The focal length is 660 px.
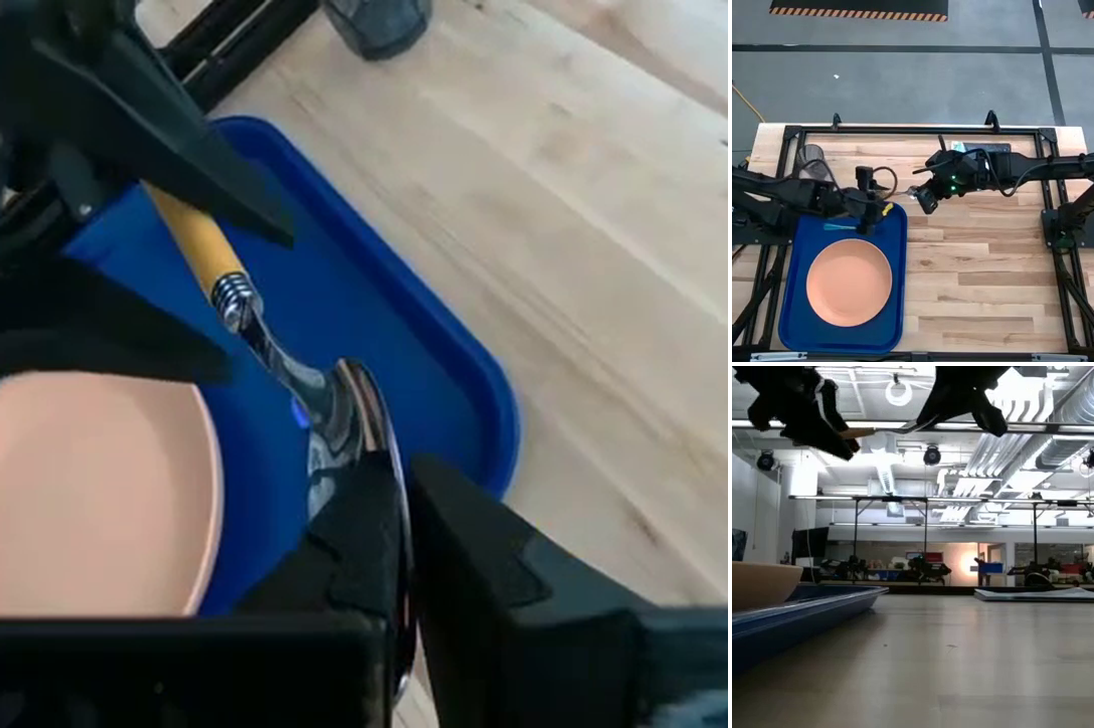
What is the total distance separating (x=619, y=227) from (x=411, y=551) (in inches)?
12.48

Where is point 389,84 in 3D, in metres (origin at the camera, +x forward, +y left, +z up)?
(0.457, -0.017, 0.195)

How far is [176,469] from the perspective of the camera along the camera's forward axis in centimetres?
40.0

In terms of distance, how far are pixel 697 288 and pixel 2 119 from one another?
0.31 metres

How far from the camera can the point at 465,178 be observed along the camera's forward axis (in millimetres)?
406

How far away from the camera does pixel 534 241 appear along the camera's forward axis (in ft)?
1.23

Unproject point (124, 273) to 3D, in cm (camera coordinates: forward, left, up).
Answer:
(48.3, 17.9, 6.7)

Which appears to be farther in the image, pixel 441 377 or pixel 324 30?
pixel 324 30

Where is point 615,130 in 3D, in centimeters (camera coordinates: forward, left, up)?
(38.0, -14.4, 13.4)

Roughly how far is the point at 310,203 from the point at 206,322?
105mm

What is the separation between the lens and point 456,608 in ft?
0.24

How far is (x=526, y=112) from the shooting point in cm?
40.6

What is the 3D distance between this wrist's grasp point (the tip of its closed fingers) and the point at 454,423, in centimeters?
24.7

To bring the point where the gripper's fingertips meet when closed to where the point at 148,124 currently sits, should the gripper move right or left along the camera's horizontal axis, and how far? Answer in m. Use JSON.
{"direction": "left", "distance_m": 0.058}

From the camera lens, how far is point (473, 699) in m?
0.07

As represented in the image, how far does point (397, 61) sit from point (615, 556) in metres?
0.35

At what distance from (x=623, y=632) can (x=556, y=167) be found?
383 millimetres

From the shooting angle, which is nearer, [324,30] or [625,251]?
[625,251]

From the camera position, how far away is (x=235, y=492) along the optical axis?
15.28 inches

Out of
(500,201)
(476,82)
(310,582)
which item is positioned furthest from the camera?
(476,82)

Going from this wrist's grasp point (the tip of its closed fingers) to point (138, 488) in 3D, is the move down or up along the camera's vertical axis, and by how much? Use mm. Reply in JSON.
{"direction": "down", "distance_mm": 60}

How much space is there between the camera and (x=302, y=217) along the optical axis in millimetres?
440

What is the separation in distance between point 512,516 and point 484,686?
2.2 cm

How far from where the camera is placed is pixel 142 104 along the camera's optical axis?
0.529 feet

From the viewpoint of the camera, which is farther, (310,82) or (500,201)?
(310,82)

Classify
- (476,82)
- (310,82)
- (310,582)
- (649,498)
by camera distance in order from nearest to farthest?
(310,582), (649,498), (476,82), (310,82)

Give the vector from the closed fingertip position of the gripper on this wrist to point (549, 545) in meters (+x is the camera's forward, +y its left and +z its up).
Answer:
(-0.036, -0.013, -0.001)
